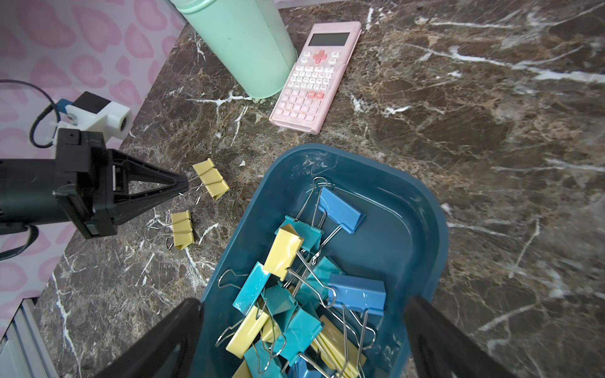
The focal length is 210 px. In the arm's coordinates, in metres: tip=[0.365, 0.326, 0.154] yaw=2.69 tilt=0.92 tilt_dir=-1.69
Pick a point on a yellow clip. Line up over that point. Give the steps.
Yellow clip: pixel (288, 242)
Spot straight below the gripper: (351, 297)
Offset right in the picture ≈ -0.055 m
Offset up in the picture ≈ 0.048 m
Picture right, in the arm's axes = (cos(yaw), sin(yaw)) = (cos(2.69), sin(2.69)) = (-0.900, 0.436)
Picture up, in the arm's axes = (-sin(yaw), cos(yaw)) = (-0.436, -0.900)
Move = offset right · picture right + offset up · picture up = -0.055 · (-0.900, 0.436) + 0.048 · (-0.436, -0.900) = (0.029, -0.067) m
Goal = tip + move = (0.365, 0.326) + (0.029, -0.067) = (0.394, 0.259) m
Length of the move = √(0.029² + (-0.067)²) = 0.073 m
Lined up already (within 0.02 m)? 0.073 ≥ 0.02, so no
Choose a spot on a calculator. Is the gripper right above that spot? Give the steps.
Calculator: pixel (305, 99)
Spot straight below the gripper: (351, 297)
Offset right in the picture ≈ -0.041 m
Offset up in the picture ≈ 0.230 m
Picture right, in the arm's axes = (cos(yaw), sin(yaw)) = (cos(2.69), sin(2.69)) = (-0.900, 0.436)
Picture up, in the arm's axes = (-sin(yaw), cos(yaw)) = (-0.436, -0.900)
Move = offset right · picture right + offset up · picture up = -0.041 · (-0.900, 0.436) + 0.230 · (-0.436, -0.900) = (-0.063, -0.225) m
Goal = tip + move = (0.365, 0.326) + (-0.063, -0.225) = (0.302, 0.101) m
Length of the move = √((-0.063)² + (-0.225)²) = 0.234 m
Lined up (within 0.02 m)? 0.234 ≥ 0.02, so no
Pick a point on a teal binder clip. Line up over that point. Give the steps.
Teal binder clip: pixel (257, 280)
Spot straight below the gripper: (351, 297)
Offset right in the picture ≈ -0.099 m
Offset up in the picture ≈ 0.013 m
Picture right, in the arm's axes = (cos(yaw), sin(yaw)) = (cos(2.69), sin(2.69)) = (-0.900, 0.436)
Picture up, in the arm's axes = (-sin(yaw), cos(yaw)) = (-0.436, -0.900)
Move = offset right · picture right + offset up · picture up = -0.099 · (-0.900, 0.436) + 0.013 · (-0.436, -0.900) = (0.083, -0.055) m
Goal = tip + move = (0.365, 0.326) + (0.083, -0.055) = (0.448, 0.271) m
Length of the move = √(0.083² + (-0.055)²) = 0.100 m
Lined up already (within 0.02 m)? 0.100 ≥ 0.02, so no
